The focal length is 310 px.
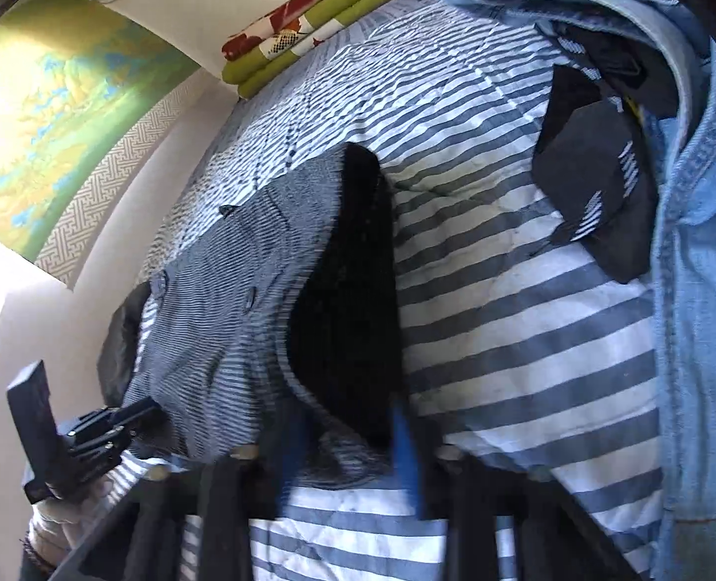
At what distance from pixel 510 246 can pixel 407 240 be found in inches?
2.39

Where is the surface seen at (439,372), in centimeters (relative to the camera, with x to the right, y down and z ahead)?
(3.6, 3.5, 12.8)

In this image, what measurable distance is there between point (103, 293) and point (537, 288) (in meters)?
0.962

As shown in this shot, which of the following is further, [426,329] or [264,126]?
[264,126]

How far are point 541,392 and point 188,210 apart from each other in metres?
0.774

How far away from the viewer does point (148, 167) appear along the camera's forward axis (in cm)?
87.4

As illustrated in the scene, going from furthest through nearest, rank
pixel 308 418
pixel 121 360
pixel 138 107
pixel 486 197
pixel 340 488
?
pixel 138 107, pixel 121 360, pixel 486 197, pixel 340 488, pixel 308 418

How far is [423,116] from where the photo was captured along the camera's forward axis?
0.218 meters

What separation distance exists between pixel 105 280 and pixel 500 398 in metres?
0.968

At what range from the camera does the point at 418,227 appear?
0.562 ft

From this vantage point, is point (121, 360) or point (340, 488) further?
point (121, 360)

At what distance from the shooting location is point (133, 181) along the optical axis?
80.5cm

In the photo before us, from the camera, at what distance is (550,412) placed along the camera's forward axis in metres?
0.091

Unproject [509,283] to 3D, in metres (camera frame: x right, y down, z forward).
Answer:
(0.067, -0.004, 0.124)

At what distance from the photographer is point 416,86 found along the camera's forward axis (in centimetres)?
24.5

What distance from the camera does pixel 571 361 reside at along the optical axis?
0.308 ft

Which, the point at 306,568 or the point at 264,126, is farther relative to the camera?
the point at 264,126

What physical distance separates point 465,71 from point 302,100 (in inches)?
13.49

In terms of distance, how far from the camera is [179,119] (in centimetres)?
104.5

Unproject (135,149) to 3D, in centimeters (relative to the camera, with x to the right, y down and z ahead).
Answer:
(-81.2, -54.3, 82.2)

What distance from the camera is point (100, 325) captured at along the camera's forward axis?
62.3 cm

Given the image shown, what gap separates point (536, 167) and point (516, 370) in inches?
3.91

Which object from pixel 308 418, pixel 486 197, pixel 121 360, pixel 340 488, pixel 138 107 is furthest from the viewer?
pixel 138 107
